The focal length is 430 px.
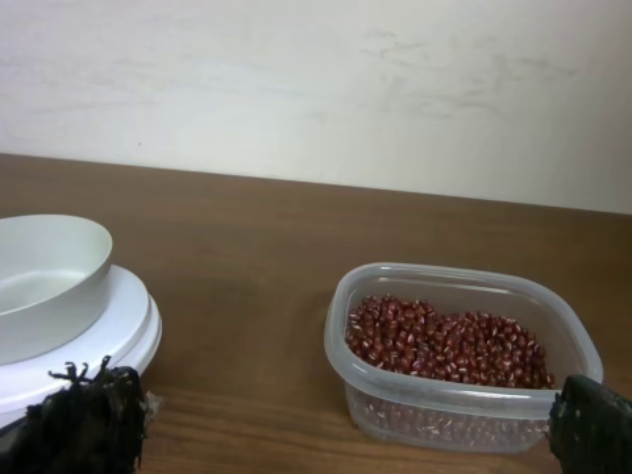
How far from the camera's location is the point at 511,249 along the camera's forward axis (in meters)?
0.483

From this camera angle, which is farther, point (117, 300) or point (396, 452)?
point (117, 300)

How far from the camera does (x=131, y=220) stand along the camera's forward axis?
1.681ft

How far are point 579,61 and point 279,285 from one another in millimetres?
451

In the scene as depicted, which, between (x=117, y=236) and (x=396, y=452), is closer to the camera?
(x=396, y=452)

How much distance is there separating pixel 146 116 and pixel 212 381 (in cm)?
44.6

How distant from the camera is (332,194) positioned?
0.597 m

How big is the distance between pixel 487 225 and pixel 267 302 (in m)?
0.310

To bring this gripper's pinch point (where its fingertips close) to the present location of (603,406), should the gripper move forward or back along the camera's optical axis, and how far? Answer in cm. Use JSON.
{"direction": "back", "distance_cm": 2.1}

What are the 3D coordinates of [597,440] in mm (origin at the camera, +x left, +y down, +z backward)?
(-52, 38, -75)

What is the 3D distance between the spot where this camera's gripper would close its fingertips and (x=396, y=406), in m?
0.161

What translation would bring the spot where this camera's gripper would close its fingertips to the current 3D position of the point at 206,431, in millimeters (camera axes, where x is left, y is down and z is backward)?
(77, 88, -182)

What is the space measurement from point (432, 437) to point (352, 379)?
74 millimetres

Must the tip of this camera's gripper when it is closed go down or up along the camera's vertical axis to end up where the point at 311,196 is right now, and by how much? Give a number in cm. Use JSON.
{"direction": "up", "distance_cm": 8.9}

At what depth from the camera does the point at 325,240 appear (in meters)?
0.488

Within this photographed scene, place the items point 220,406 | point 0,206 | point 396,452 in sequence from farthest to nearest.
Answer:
point 0,206 → point 220,406 → point 396,452

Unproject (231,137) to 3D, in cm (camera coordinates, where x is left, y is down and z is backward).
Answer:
(11.9, -14.1, -61.8)

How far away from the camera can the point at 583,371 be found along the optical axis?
231 mm

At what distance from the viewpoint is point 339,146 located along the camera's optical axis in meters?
0.599

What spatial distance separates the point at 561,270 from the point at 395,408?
0.312m

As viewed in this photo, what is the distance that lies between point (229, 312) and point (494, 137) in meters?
0.415

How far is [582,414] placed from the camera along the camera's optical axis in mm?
80

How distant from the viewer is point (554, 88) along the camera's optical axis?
1.689ft

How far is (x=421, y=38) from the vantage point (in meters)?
0.515

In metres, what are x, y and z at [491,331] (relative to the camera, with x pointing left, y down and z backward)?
(-0.125, 0.067, -0.293)

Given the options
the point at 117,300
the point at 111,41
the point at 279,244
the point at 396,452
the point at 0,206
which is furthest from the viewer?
the point at 111,41

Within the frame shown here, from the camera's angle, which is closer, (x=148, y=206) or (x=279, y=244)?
(x=279, y=244)
